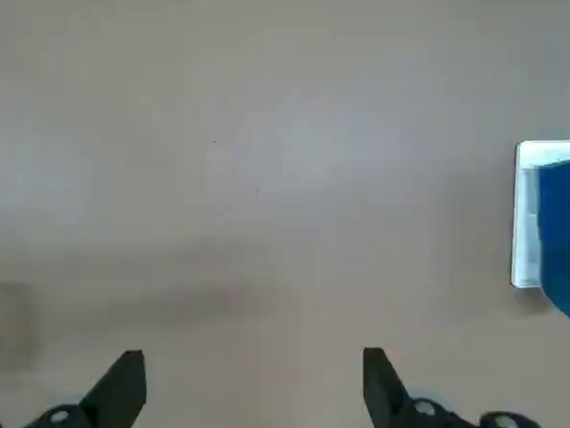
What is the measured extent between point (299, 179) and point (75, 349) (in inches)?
17.86

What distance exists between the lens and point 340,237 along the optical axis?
1.953ft

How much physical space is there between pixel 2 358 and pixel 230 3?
66.4cm

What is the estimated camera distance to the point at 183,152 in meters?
0.57

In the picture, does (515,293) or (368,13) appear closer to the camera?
(368,13)

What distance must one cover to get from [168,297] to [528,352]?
0.61 meters

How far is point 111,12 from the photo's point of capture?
0.55 metres

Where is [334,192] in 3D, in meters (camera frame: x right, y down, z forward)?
(0.078, -0.033, 0.590)

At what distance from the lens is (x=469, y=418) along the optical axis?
629 millimetres

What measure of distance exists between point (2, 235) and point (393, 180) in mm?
619

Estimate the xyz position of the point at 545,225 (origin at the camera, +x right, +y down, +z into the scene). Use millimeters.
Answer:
(407, 18, 582)

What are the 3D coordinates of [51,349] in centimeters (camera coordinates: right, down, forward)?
(-37.7, 21.7, 58.0)

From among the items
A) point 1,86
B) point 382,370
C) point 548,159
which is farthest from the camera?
point 548,159

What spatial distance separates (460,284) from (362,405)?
26.0cm

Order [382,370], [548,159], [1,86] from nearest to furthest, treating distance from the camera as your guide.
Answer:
[382,370] < [1,86] < [548,159]

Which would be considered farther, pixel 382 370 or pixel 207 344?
pixel 207 344

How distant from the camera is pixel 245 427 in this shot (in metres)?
0.61

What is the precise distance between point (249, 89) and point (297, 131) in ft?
0.32

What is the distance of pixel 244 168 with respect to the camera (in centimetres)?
57.9

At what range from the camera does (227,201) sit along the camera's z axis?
0.58m

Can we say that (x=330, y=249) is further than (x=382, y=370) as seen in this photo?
Yes

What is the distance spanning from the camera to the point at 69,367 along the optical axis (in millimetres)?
584

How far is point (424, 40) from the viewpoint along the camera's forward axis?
0.58 m
